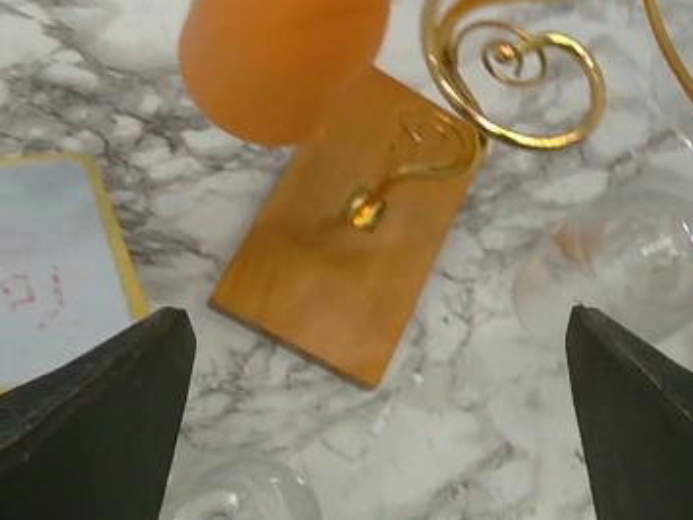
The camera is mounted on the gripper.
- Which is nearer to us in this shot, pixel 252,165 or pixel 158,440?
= pixel 158,440
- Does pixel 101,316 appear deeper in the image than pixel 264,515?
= No.
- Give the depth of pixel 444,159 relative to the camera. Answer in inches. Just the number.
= 21.9
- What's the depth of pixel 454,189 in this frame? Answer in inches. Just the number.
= 21.7
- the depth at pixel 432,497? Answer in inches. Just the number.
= 19.8
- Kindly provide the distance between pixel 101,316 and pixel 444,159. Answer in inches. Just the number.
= 13.1
